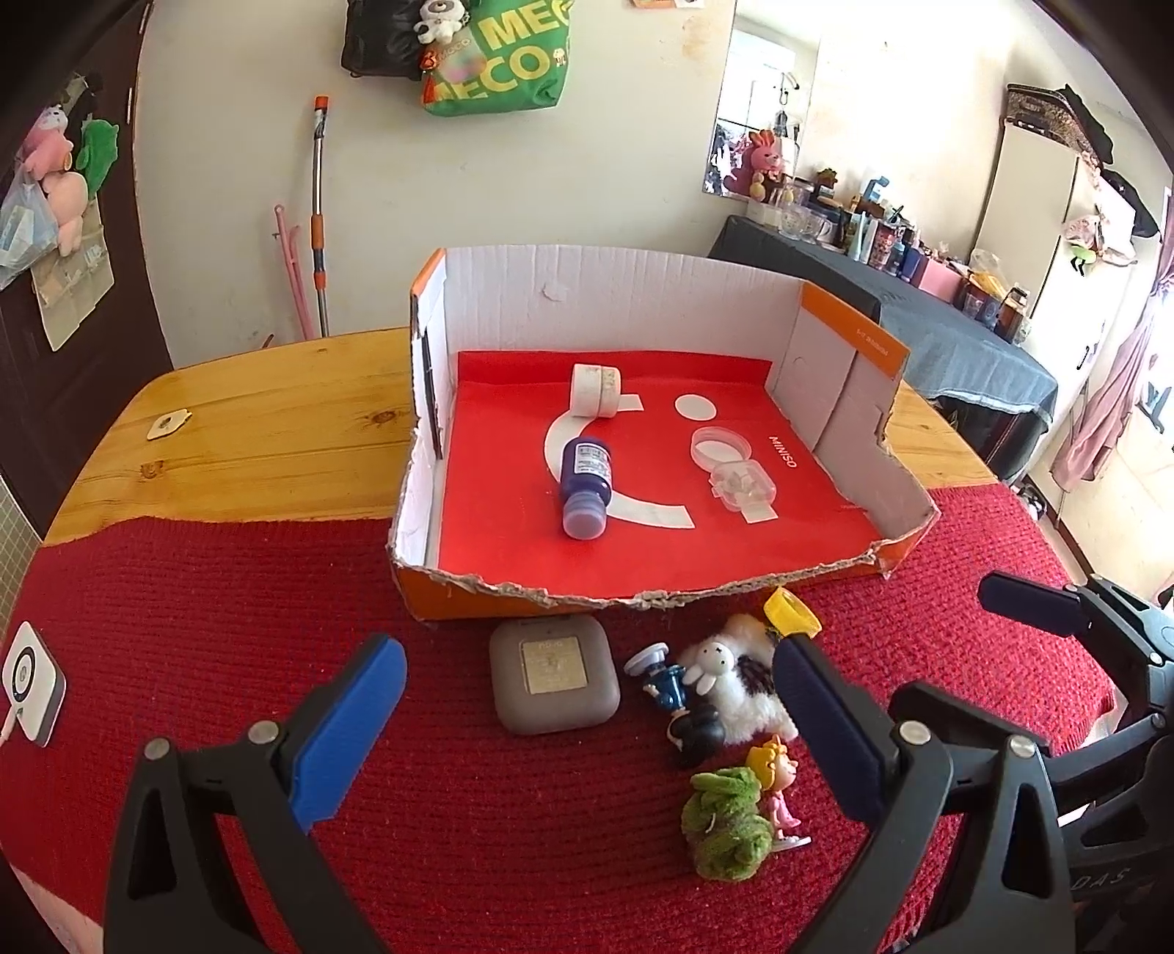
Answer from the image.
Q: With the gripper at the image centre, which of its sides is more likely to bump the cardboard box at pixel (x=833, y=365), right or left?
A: right
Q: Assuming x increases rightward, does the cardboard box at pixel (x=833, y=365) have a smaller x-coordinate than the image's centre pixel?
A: no
